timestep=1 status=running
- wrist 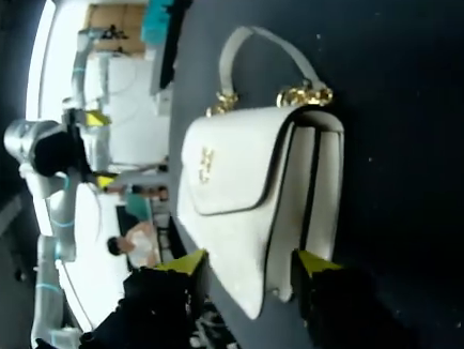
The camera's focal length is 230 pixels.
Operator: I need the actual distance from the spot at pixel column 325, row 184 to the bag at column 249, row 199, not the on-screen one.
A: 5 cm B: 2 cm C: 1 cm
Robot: A
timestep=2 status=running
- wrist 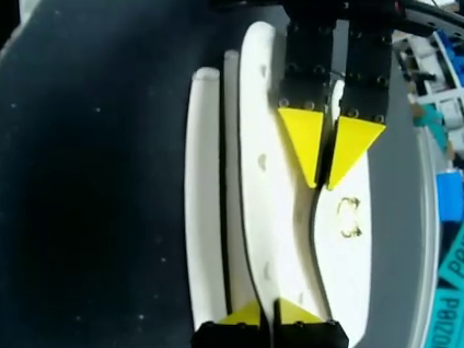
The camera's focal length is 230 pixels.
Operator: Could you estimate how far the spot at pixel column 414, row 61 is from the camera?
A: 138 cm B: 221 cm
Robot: B
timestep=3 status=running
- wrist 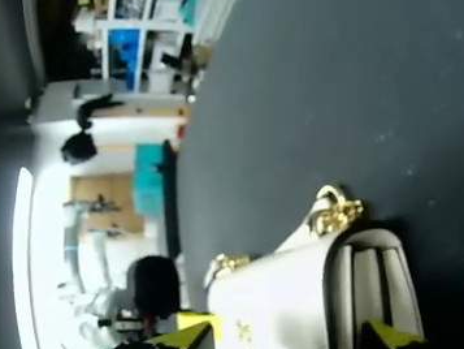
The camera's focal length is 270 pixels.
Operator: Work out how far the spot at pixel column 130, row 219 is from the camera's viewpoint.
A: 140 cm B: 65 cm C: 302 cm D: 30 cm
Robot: C
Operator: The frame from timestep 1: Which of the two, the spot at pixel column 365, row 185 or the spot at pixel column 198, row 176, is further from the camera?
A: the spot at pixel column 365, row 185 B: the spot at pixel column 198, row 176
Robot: B
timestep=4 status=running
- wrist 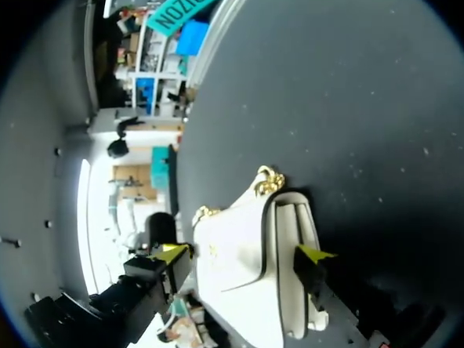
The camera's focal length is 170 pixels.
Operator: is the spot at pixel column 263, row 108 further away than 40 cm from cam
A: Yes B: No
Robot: B
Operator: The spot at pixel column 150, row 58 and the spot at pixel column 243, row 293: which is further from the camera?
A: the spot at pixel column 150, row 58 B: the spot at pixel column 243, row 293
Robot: A
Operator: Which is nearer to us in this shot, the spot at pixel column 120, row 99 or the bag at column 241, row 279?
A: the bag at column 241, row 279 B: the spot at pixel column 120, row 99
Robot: A
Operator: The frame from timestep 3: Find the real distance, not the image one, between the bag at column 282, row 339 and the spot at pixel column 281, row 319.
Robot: 1 cm
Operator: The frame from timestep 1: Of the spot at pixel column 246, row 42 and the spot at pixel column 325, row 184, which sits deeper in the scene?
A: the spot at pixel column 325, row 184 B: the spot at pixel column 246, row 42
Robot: B
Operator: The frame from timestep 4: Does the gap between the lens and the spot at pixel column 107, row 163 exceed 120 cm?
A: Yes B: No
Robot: A
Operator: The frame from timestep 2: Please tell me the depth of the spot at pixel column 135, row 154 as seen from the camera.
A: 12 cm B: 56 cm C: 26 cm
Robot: A
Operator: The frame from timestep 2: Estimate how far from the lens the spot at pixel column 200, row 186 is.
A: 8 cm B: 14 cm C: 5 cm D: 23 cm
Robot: B
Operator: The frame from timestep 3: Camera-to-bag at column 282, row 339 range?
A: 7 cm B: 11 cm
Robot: B
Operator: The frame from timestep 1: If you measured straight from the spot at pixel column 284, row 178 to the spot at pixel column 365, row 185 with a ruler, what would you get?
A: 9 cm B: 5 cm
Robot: B
